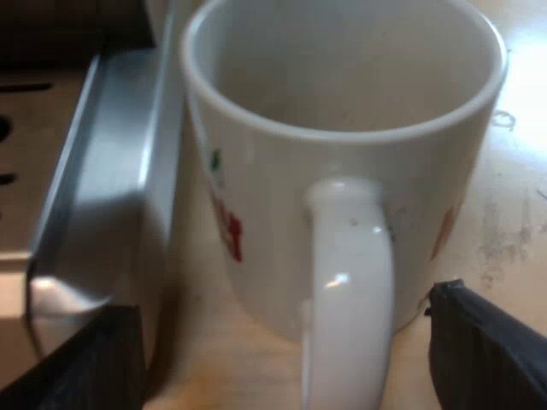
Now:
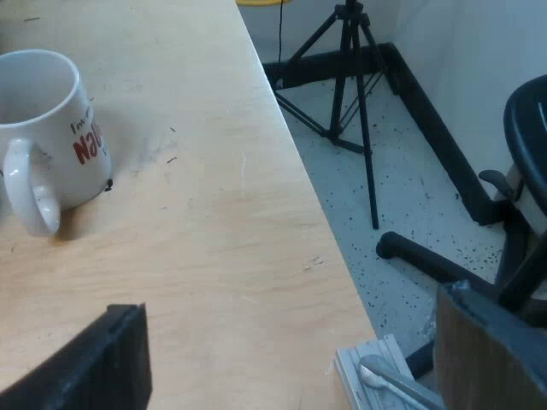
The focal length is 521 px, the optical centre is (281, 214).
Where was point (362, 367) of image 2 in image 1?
out of view
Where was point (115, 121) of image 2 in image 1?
hidden
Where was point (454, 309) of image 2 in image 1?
on the gripper
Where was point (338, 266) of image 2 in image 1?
out of view
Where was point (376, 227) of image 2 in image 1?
out of view
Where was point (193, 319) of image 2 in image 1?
out of view
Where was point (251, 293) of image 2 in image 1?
out of view
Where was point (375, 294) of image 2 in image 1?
out of view
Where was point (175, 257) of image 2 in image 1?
out of view
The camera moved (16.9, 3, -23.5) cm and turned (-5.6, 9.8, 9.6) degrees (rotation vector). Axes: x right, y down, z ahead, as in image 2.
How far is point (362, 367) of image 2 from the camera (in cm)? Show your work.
Same point in image 1: out of view, so can't triangulate
Estimated depth ≈ 32.2 cm
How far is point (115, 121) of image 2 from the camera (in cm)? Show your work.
Same point in image 1: hidden, so can't triangulate
Estimated depth ≈ 48.3 cm
